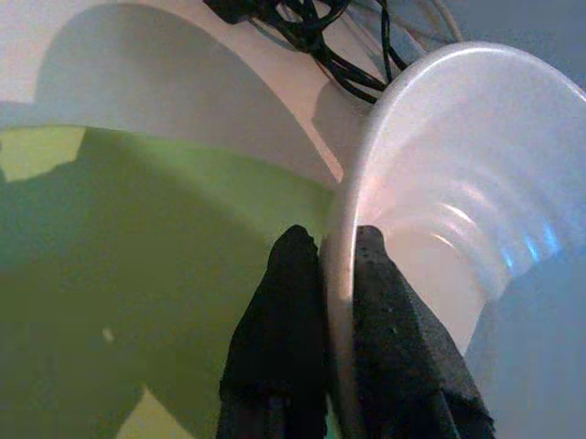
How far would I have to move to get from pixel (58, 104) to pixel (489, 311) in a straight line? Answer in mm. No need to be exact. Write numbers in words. one hundred ninety-five millimetres
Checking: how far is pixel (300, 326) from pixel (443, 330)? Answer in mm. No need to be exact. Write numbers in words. twenty-six millimetres
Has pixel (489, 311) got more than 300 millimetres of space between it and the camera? no
